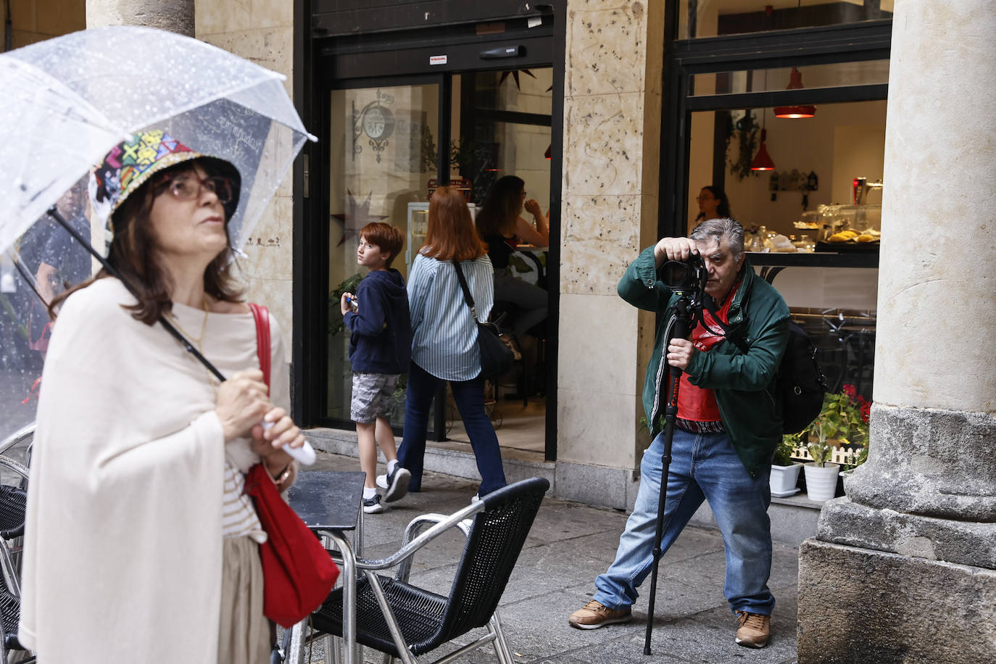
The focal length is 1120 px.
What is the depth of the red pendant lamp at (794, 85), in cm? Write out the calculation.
Edge pixels: (794, 67), (794, 118)
Actual size ≈ 38.2 cm
Apparent size = 118 - 67 = 51 px
Distance = focal length × actual size / apparent size = 1120 × 38.2 / 51 = 838.9 cm
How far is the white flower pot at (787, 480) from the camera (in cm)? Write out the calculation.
Edge pixels: (785, 465), (785, 497)
Actual size ≈ 18.7 cm
Apparent size = 497 - 465 = 32 px
Distance = focal length × actual size / apparent size = 1120 × 18.7 / 32 = 654.5 cm
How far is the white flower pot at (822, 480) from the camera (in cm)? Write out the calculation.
Edge pixels: (824, 463), (824, 501)
Actual size ≈ 22.3 cm
Apparent size = 501 - 463 = 38 px
Distance = focal length × actual size / apparent size = 1120 × 22.3 / 38 = 657.3 cm
